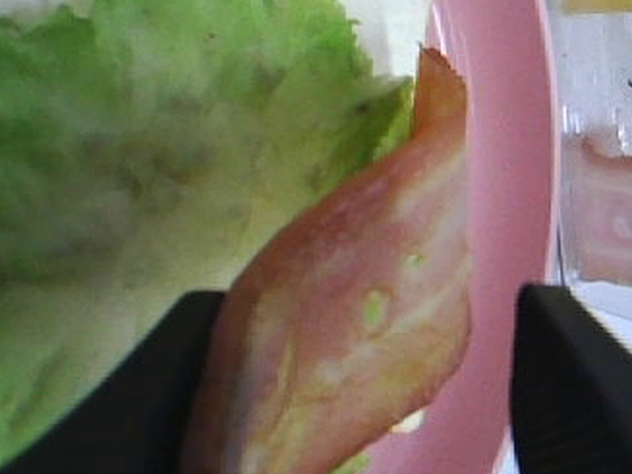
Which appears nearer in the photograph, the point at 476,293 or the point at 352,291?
the point at 352,291

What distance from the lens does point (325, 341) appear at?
0.354 feet

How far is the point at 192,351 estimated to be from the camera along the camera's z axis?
0.103 m

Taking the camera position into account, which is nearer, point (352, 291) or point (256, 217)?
point (352, 291)

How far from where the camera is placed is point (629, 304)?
0.300 meters

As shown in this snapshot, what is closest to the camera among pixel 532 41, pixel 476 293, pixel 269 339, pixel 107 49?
pixel 269 339

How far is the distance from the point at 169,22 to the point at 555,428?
0.288 ft

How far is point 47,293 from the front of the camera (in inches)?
5.72

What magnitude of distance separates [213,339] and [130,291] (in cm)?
5.3

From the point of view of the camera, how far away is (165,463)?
0.293ft

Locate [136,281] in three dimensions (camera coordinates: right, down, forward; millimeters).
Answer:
(-28, 7, 156)

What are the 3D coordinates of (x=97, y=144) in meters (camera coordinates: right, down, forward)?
(-0.033, -0.014, 0.145)

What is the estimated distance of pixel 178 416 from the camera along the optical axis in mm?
95

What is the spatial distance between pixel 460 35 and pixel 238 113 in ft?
0.286

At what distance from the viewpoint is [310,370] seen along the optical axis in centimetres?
10.7

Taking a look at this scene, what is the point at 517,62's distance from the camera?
22.9 cm

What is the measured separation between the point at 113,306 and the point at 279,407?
5.7 cm

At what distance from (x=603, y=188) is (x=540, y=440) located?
0.654 ft

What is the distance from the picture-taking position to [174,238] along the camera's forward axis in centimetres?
15.9

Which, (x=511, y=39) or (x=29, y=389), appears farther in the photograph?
(x=511, y=39)

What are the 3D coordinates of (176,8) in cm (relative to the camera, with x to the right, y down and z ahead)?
(-2.3, -3.7, 15.2)

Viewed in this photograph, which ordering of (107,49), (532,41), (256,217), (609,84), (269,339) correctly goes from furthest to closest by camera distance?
(609,84)
(532,41)
(256,217)
(107,49)
(269,339)
